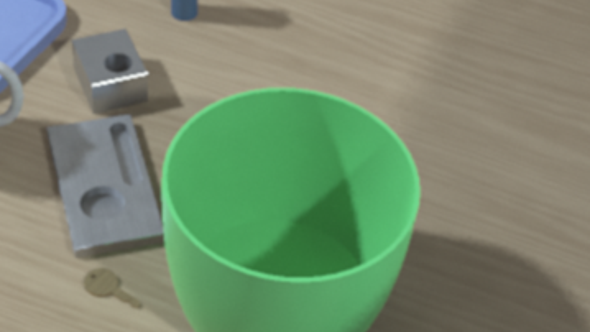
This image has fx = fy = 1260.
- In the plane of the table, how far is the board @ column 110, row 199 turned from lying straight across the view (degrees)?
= 73
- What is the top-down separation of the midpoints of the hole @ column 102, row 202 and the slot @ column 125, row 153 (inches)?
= 2.3
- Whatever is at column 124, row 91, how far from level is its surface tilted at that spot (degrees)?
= 90
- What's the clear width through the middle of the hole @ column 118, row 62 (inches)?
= 1.0
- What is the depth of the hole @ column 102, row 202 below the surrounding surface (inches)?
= 0.4
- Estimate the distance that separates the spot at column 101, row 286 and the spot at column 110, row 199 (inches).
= 3.6
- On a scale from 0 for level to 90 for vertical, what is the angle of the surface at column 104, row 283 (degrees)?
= 0
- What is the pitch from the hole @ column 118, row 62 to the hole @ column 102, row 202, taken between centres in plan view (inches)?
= 5.5
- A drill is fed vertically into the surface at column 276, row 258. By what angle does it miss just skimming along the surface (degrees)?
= 90
